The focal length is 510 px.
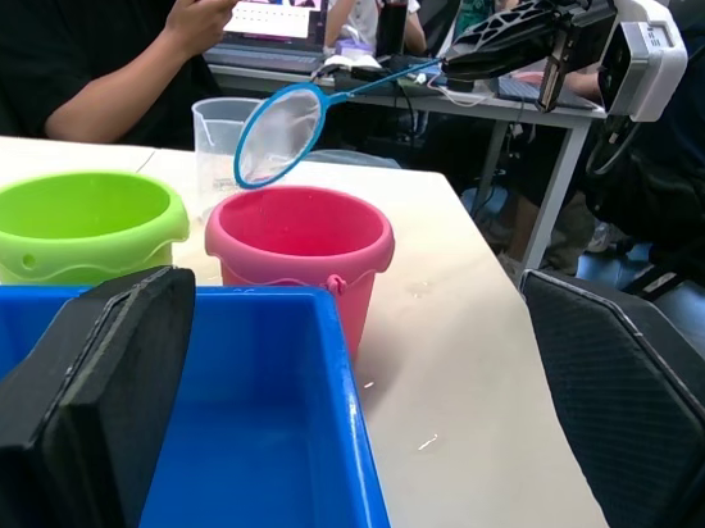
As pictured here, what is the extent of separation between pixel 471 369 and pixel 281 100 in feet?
0.743

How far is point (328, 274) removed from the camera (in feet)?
0.929

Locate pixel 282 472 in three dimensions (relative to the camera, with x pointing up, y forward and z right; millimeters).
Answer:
(-103, 249, -35)

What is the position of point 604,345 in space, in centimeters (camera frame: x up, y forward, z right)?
(-1.2, 7.6, 3.7)

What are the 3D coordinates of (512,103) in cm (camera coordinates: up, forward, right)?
(38.5, 120.5, 38.0)

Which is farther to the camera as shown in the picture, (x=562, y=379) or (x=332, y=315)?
(x=332, y=315)

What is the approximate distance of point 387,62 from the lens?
1.317 m

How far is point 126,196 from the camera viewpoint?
364mm

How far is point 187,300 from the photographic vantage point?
9.5 cm

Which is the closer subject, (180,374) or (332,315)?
(180,374)

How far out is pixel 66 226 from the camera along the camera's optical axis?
347mm

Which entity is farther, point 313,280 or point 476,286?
point 476,286

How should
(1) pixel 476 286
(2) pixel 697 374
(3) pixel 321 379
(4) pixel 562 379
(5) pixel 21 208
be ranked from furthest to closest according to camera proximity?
(1) pixel 476 286 > (5) pixel 21 208 > (3) pixel 321 379 > (4) pixel 562 379 > (2) pixel 697 374

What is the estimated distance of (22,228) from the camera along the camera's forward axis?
0.320 m

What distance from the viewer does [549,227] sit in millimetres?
1420

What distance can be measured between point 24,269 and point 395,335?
0.247 meters

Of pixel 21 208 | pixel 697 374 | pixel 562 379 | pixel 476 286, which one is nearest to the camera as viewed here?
pixel 697 374

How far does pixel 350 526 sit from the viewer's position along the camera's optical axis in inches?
6.44

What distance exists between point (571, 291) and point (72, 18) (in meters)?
1.019

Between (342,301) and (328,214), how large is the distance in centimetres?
10.3

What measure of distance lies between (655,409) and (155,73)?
92.9 cm

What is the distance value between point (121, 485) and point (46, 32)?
0.994 meters

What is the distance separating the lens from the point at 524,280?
102 mm
